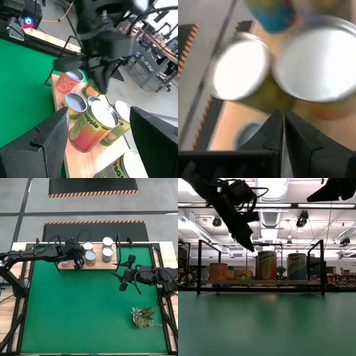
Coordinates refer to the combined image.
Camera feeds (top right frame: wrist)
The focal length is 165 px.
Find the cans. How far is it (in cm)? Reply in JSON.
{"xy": [323, 59], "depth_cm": 11.8}
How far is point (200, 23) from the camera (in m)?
1.897
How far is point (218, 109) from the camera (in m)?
1.384
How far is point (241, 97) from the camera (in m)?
0.138
